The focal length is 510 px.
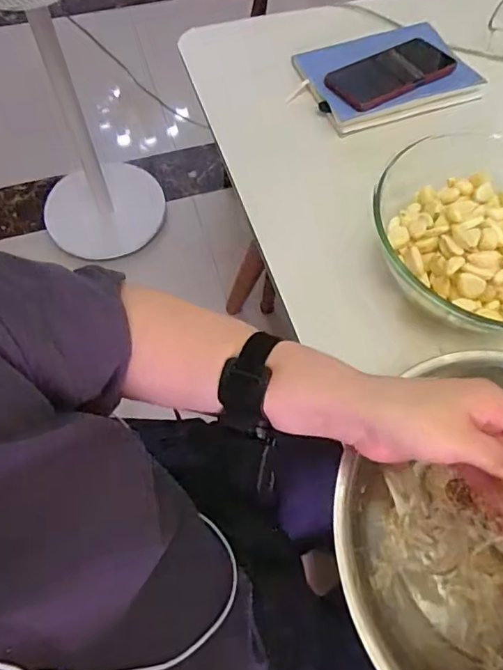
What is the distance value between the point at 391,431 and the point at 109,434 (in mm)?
185

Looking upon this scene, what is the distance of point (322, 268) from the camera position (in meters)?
0.62

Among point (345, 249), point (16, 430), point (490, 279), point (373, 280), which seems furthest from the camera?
point (345, 249)

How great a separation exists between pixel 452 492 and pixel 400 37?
0.58 meters

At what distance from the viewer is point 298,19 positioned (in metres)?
0.71

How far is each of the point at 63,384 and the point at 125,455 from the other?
70mm

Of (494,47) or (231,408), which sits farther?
(494,47)

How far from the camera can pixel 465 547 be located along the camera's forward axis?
0.41 m

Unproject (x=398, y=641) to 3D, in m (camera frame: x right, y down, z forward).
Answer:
(0.103, 0.210, 0.379)

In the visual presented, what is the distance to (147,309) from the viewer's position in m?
0.41

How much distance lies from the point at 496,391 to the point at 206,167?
4.049 feet

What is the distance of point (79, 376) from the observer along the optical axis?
332 mm

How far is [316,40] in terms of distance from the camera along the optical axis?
0.73 m

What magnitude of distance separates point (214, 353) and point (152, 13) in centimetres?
188.7

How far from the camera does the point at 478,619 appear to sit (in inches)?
15.69

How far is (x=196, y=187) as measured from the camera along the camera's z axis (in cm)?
141.2

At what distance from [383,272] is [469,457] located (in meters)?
0.25

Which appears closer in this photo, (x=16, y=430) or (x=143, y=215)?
(x=16, y=430)

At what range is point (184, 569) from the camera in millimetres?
392

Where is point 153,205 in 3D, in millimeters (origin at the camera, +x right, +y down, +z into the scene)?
(-286, -389, 1447)

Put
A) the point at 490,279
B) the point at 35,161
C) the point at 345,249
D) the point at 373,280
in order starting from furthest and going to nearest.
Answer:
the point at 35,161
the point at 345,249
the point at 373,280
the point at 490,279

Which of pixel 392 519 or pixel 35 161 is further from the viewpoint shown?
pixel 35 161

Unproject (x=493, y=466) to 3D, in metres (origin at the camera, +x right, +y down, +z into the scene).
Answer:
(0.149, 0.077, 0.320)
